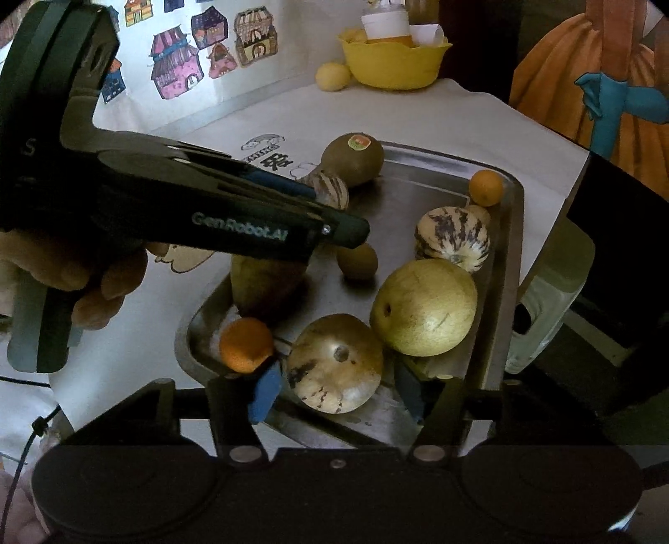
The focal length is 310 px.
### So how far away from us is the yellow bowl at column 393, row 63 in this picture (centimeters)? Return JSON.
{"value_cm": 39.9}

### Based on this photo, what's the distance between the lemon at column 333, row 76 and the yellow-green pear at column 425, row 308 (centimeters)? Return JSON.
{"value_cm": 48.7}

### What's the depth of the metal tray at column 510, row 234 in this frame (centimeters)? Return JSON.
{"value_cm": 22.0}

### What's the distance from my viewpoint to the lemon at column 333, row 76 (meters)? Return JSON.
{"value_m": 0.451}

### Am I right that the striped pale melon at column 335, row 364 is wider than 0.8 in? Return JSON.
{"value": true}

